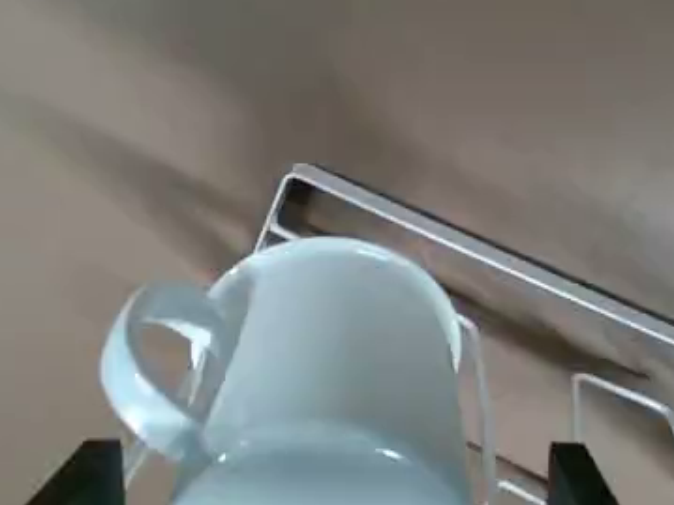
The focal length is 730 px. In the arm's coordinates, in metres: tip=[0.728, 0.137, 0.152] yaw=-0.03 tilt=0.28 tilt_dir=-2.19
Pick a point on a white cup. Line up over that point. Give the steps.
White cup: pixel (318, 453)
Spot straight below the gripper: (340, 454)
Error right in the image ≈ -0.002 m
Error up in the image ≈ 0.006 m
Image right, in the arm's axes = (cos(yaw), sin(yaw)) = (cos(-0.03), sin(-0.03)) = (1.000, -0.030)
Image up, in the arm's axes = (-sin(yaw), cos(yaw)) = (0.030, 1.000)
Move = error right · image right + error up · image up = -0.002 · (1.000, -0.030) + 0.006 · (0.030, 1.000) = (-0.002, 0.006) m
Target = tip + move = (0.728, 0.137) + (-0.002, 0.006) = (0.726, 0.143) m
Length of the move = √((-0.002)² + 0.006²) = 0.006 m
Lined up before moving (within 0.02 m)? 0.006 < 0.02, so yes
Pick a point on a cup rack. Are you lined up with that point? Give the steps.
Cup rack: pixel (644, 320)
Spot straight below the gripper: (340, 454)
Error right in the image ≈ 0.092 m
Error up in the image ≈ -0.042 m (measured parallel to the ground, though from here the point appears above the landing spot)
Image right, in the arm's axes = (cos(yaw), sin(yaw)) = (cos(-0.03), sin(-0.03)) = (1.000, -0.030)
Image up, in the arm's axes = (-sin(yaw), cos(yaw)) = (0.030, 1.000)
Move = error right · image right + error up · image up = 0.092 · (1.000, -0.030) + (-0.042) · (0.030, 1.000) = (0.091, -0.045) m
Target = tip + move = (0.728, 0.137) + (0.091, -0.045) = (0.819, 0.092) m
Length of the move = √(0.091² + (-0.045)²) = 0.102 m
Lined up (within 0.02 m)? 0.102 ≥ 0.02, so no
